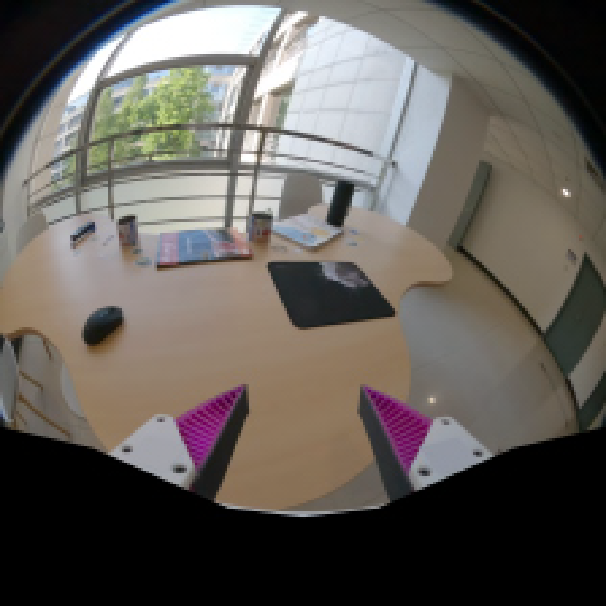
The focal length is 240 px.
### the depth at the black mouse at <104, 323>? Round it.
~33 centimetres.

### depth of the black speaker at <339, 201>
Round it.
~94 centimetres.

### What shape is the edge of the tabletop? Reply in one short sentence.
The tabletop has a curved, wavy outline.

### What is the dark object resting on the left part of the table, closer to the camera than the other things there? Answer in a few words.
A computer mouse

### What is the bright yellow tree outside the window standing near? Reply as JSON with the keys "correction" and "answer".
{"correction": "The tree outside the window is green, not bright yellow.", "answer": "It stands near some buildings."}

